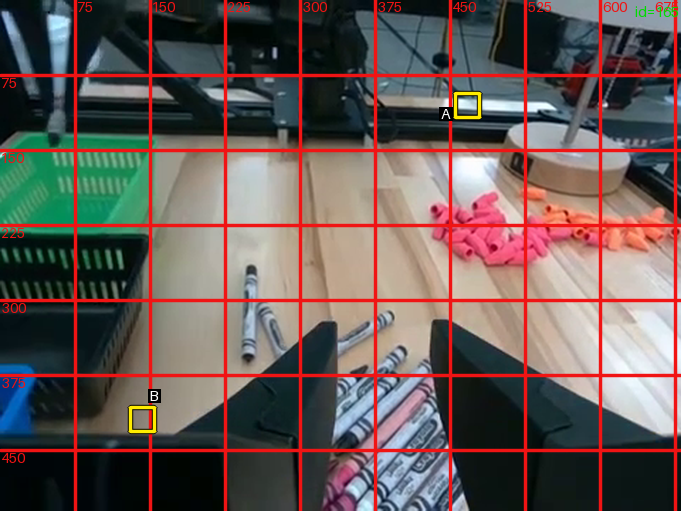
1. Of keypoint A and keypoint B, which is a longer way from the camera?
keypoint A
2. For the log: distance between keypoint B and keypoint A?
about 62.4 cm
